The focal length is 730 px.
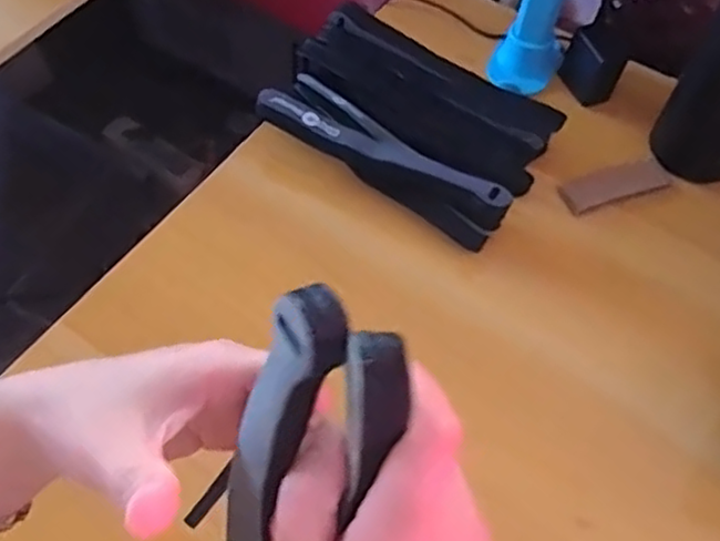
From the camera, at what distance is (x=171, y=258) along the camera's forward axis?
53.7 cm

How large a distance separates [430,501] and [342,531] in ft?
0.111

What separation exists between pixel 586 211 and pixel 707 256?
97 millimetres

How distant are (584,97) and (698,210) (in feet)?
0.434

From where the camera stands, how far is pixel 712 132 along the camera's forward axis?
55.2 centimetres

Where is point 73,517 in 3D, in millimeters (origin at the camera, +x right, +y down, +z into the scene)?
(-169, 143, 442)

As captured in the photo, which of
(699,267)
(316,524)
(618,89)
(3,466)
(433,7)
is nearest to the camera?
(316,524)

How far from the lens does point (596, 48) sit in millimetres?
595

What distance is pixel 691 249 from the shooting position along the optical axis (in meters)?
0.567

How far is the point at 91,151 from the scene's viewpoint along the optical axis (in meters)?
1.201

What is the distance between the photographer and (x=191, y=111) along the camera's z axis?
124.0cm

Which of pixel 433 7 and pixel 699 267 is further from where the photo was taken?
pixel 433 7

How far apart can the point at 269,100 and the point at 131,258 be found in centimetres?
15.7

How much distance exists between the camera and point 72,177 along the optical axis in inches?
47.20

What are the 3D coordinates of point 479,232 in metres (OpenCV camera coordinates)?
(0.085, -0.029, 0.527)

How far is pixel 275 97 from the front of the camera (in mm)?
548

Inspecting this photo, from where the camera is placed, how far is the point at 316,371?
239 millimetres

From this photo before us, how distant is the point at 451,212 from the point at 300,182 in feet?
0.406

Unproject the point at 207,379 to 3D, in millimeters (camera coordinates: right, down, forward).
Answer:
(-56, 39, 270)

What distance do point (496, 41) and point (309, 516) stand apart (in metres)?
0.525

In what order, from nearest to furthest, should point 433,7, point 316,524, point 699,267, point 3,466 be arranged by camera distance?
1. point 316,524
2. point 3,466
3. point 699,267
4. point 433,7

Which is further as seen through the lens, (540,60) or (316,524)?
(540,60)

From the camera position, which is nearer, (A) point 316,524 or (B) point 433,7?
(A) point 316,524
